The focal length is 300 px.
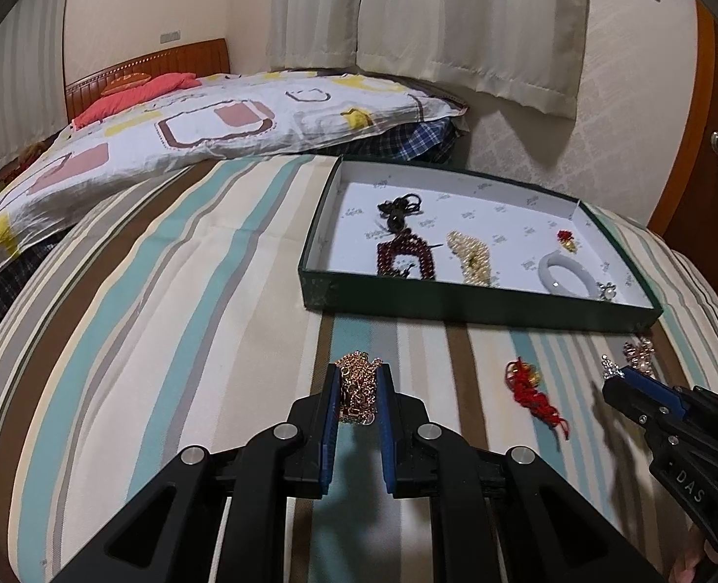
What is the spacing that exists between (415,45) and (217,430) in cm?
112.9

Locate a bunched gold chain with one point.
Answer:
(357, 390)

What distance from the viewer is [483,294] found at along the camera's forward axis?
0.178 meters

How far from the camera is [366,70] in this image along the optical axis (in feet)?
3.209

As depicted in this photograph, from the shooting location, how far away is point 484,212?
0.317m

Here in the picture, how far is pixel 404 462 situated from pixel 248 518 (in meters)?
0.039

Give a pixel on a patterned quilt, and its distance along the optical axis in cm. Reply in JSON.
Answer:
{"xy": [187, 126], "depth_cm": 49.4}

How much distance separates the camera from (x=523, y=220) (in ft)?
1.041

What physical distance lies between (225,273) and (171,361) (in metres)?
0.084

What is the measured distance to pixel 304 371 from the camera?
0.166 m

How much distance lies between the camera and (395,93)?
77.6cm

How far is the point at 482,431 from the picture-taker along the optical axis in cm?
14.3

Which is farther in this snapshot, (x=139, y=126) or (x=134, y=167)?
(x=139, y=126)

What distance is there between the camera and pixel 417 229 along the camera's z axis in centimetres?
27.9

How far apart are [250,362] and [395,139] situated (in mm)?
788

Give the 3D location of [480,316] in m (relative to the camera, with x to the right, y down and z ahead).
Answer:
(0.082, 0.017, 0.193)

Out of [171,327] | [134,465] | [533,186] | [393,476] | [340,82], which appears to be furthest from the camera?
[340,82]

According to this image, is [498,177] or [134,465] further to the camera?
[498,177]

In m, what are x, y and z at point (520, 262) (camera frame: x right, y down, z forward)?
(0.152, -0.028, 0.255)
